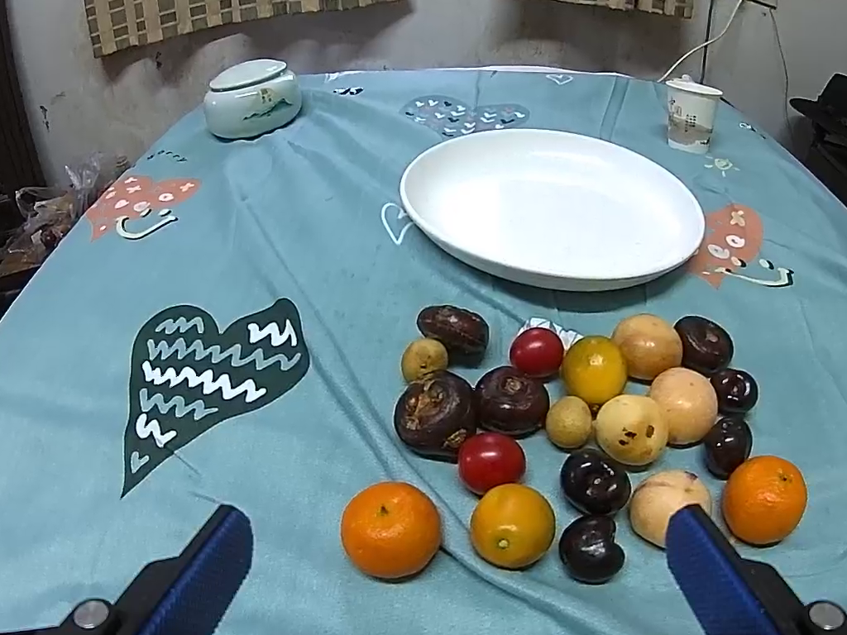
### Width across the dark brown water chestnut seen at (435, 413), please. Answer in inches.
The width across the dark brown water chestnut seen at (435, 413) works out to 1.7 in.

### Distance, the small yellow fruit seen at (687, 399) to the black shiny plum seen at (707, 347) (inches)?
The estimated distance from the black shiny plum seen at (707, 347) to the small yellow fruit seen at (687, 399) is 2.4 in.

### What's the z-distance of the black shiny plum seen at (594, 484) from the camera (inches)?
Relative to the camera, the black shiny plum seen at (594, 484) sits at a depth of 8.9 in.

